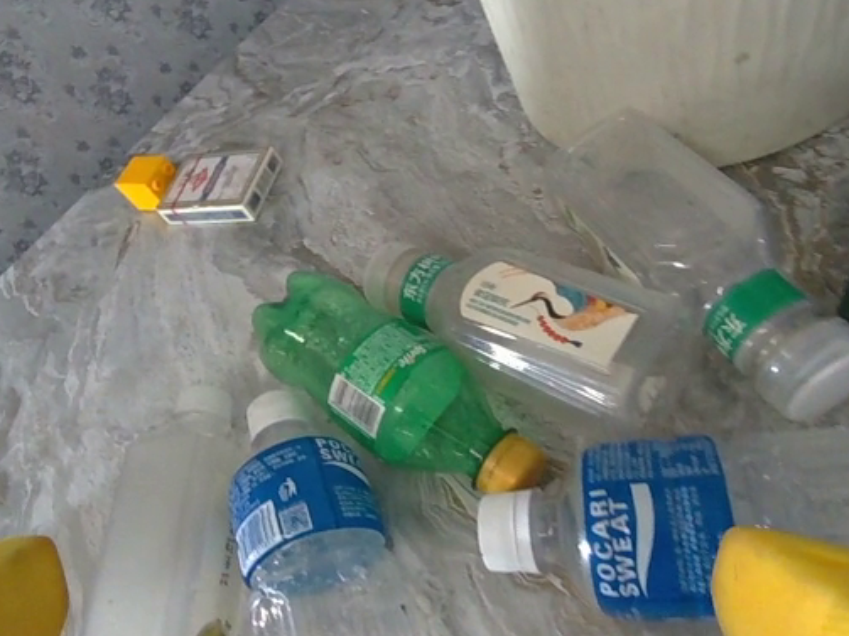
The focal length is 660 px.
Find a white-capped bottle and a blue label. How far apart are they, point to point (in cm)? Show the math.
White-capped bottle: pixel (596, 341), depth: about 25.8 cm
Blue label: pixel (657, 501), depth: about 21.5 cm
Gap in the image plane: about 5.1 cm
Depth gap = 25.8 - 21.5 = 4.3 cm
Total distance = sqrt(gap in the image plane^2 + depth gap^2) = sqrt(5.1^2 + 4.3^2) = 6.7 cm
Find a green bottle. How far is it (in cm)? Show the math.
Pixel: (383, 375)
Opposite edges: (361, 441), (438, 342)
Size in the image = sqrt((438 - 361)^2 + (441 - 342)^2) = 125 px
Real size: about 5.7 cm
Distance = focal length * real size / size in the image = 660 * 5.7 / 125 = 30.1 cm
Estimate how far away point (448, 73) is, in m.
0.494
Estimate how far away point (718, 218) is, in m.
0.273
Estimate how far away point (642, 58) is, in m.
0.303
